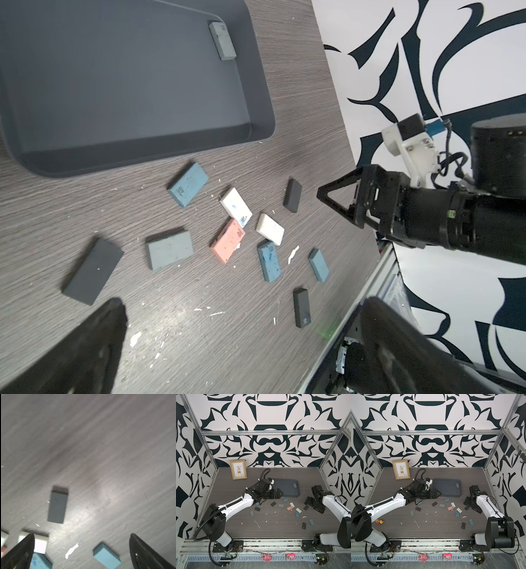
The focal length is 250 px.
On which side, left or right, of the fingers is the storage box at pixel (124, 153)?
=> Going by the photo, left.
Estimate how far from the lens the storage box at pixel (124, 153) is.
=> 24.0 cm from the camera.
